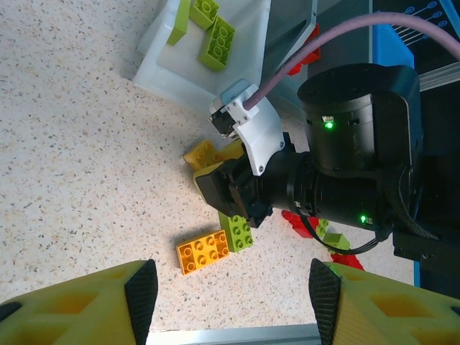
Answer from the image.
Hey, quick one: is the square green brick near (203, 11) or the white bin near (173, 64) closer to the gripper's fingertips?
(a) the white bin
(b) the square green brick
a
Name the horizontal direction in the image that the lime green brick near (216, 48) should be moved to align with the gripper.
(a) right
(b) left
a
Which vertical direction in image space increases the gripper's clearance from the lime green brick near (216, 48)?
(a) up
(b) down
b
